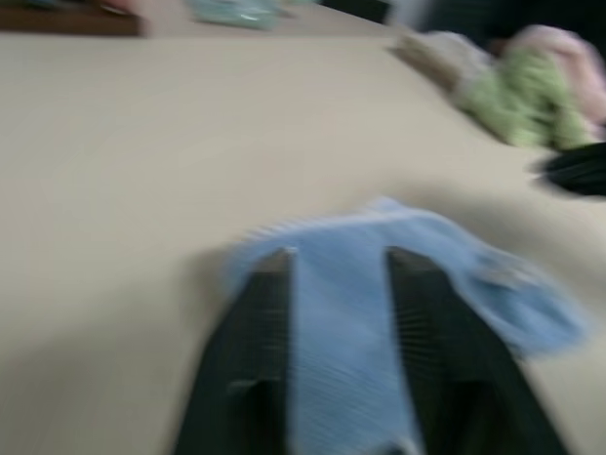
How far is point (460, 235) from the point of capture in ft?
0.801

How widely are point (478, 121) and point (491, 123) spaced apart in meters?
0.028

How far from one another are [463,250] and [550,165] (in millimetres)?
76

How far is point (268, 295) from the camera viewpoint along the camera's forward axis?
76 millimetres

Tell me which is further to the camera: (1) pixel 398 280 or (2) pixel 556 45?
(2) pixel 556 45

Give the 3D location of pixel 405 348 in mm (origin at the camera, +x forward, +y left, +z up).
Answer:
(83, -22, -26)

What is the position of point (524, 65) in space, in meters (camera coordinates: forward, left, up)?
(0.492, -0.287, 0.210)

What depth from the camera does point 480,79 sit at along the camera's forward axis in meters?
0.509

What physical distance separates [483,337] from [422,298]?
0.042ft

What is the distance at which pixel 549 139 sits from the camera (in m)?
0.525

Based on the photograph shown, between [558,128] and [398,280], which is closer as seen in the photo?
[398,280]

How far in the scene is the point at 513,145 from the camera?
50.1cm

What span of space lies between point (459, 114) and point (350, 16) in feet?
1.250

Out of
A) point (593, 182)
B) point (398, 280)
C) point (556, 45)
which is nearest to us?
point (398, 280)

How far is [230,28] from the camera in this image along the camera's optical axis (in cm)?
50.7

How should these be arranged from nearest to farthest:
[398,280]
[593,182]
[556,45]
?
[398,280] < [593,182] < [556,45]

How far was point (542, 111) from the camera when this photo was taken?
1.669ft

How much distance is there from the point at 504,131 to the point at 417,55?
0.185 meters

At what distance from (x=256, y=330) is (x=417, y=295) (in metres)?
0.032

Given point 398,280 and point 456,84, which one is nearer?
point 398,280

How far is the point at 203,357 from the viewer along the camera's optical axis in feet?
0.215

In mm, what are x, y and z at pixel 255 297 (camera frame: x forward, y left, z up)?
(76, 9, -14)

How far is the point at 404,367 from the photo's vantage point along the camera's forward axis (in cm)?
8.8
